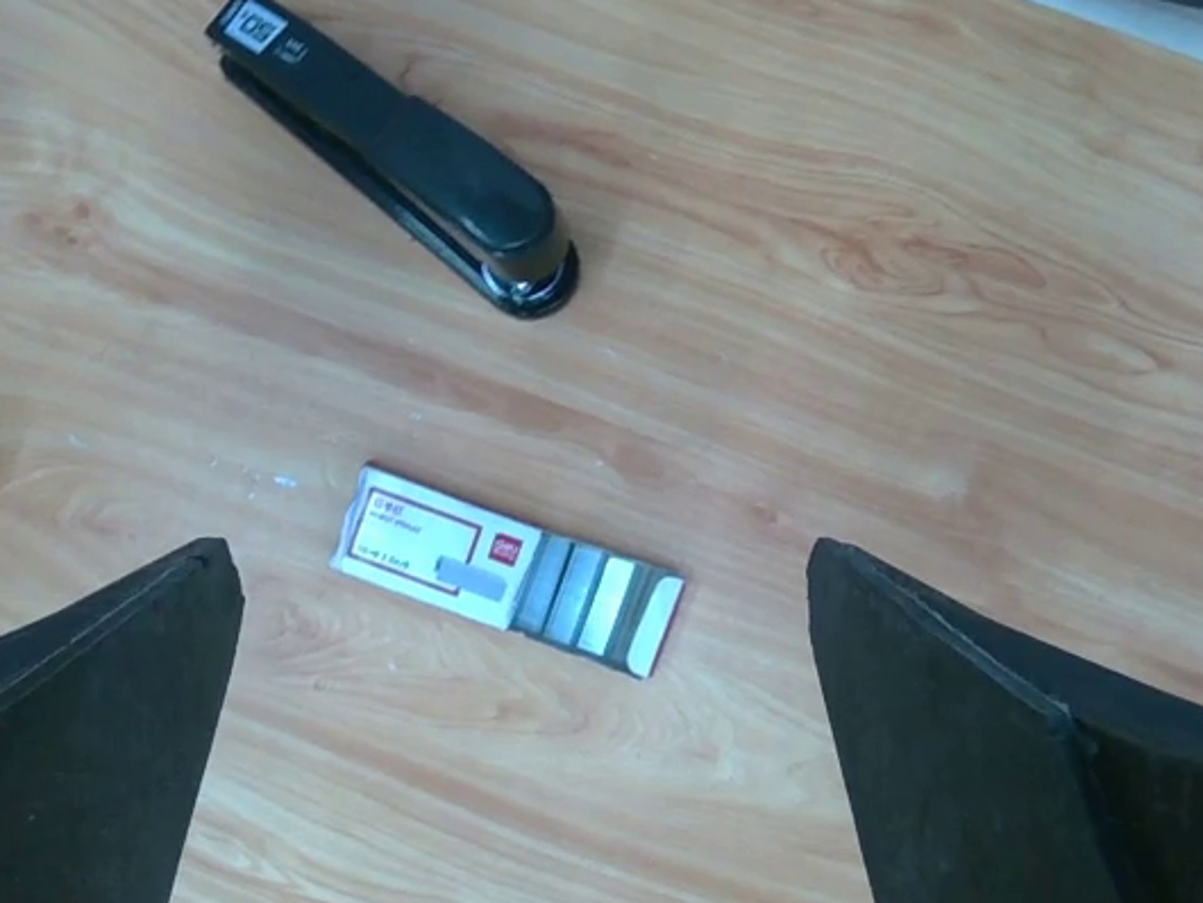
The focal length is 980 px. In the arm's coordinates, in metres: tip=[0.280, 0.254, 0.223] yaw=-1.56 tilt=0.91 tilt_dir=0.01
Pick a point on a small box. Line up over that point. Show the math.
Small box: pixel (443, 552)
Spot straight below the gripper: (514, 512)
Gap right in the image ≈ -0.025 m
Gap up in the image ≈ -0.014 m
Image right, in the arm's axes = (cos(yaw), sin(yaw)) = (cos(-1.56), sin(-1.56)) = (0.011, -1.000)
Image up, in the arm's axes = (-sin(yaw), cos(yaw)) = (1.000, 0.011)
Move = gap right × image right + gap up × image up = -0.025 × (0.011, -1.000) + (-0.014) × (1.000, 0.011) = (-0.014, 0.025) m
Goal = tip + move = (0.280, 0.254) + (-0.014, 0.025) = (0.266, 0.279) m
Length of the move = √((-0.014)² + 0.025²) = 0.029 m
Lined up before the move (within 0.02 m)? 0.029 ≥ 0.02, so no
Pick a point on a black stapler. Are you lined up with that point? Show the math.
Black stapler: pixel (423, 166)
Spot straight below the gripper: (514, 512)
Gap right in the image ≈ -0.026 m
Gap up in the image ≈ 0.108 m
Image right, in the arm's axes = (cos(yaw), sin(yaw)) = (cos(-1.56), sin(-1.56)) = (0.011, -1.000)
Image up, in the arm's axes = (-sin(yaw), cos(yaw)) = (1.000, 0.011)
Move = gap right × image right + gap up × image up = -0.026 × (0.011, -1.000) + 0.108 × (1.000, 0.011) = (0.108, 0.027) m
Goal = tip + move = (0.280, 0.254) + (0.108, 0.027) = (0.388, 0.281) m
Length of the move = √(0.108² + 0.027²) = 0.111 m
Lined up (within 0.02 m)? 0.111 ≥ 0.02, so no
